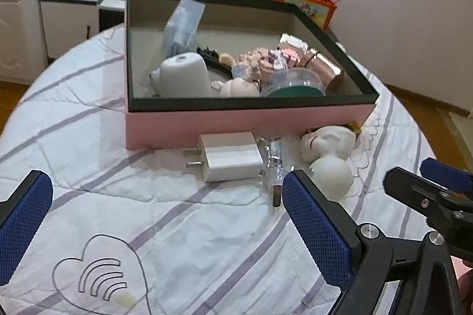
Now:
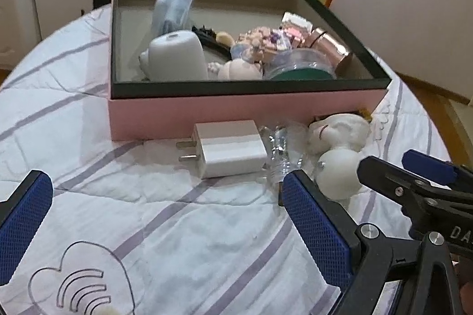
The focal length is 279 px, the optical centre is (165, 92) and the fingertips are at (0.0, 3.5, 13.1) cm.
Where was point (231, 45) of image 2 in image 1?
[232, 65]
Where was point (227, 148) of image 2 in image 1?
[228, 156]
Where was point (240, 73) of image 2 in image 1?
[240, 91]
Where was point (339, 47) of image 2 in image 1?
[331, 66]
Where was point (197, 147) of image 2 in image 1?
[202, 155]
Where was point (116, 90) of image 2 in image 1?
[132, 104]
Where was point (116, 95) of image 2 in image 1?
[132, 109]
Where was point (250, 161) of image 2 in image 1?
[248, 167]
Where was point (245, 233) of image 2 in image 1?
[244, 229]
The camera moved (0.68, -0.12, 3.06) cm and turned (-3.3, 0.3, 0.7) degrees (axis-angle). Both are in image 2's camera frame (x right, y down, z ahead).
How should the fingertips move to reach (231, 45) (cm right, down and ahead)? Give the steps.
Same point in image 1: (232, 65)
Lens distortion: small
Without the rotation = (232, 65) rotated by (3.3, -0.3, -0.7) degrees = (231, 48)
Parallax in y = 48 − 45 = 3 px, too small to triangulate
Estimated depth ≈ 26.9 cm
Right of the camera ≈ 6.6 cm
Down from the camera ≈ -4.7 cm
Offset = (right, down, depth) − fingertips = (6.6, -4.7, 26.9) − (0.0, 3.5, 13.1) = (6.6, -8.2, 13.8) cm
Would closing now pinch that exact spot? no
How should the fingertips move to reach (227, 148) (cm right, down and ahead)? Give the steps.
Same point in image 1: (228, 156)
Lens distortion: too large to triangulate
Estimated depth ≈ 19.4 cm
Right of the camera = (x − centre x) × depth ÷ focal length = (227 − 165) × 19.4 ÷ 279 = 4.3 cm
Down from the camera = (y − centre y) × depth ÷ focal length = (148 − 92) × 19.4 ÷ 279 = 3.9 cm
Offset = (right, down, depth) − fingertips = (4.3, 3.9, 19.4) − (0.0, 3.5, 13.1) = (4.3, 0.4, 6.3) cm
Would closing now pinch that exact spot? no
